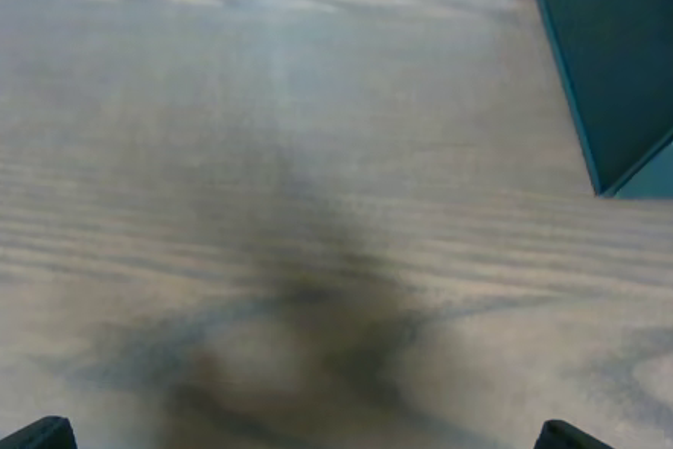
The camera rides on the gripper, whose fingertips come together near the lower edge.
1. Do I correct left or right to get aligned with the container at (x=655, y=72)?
Right.
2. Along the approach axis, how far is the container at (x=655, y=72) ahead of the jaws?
15.6 cm.
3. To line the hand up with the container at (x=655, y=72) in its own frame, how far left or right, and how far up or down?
Right: 15.3 cm, up: 5.6 cm.
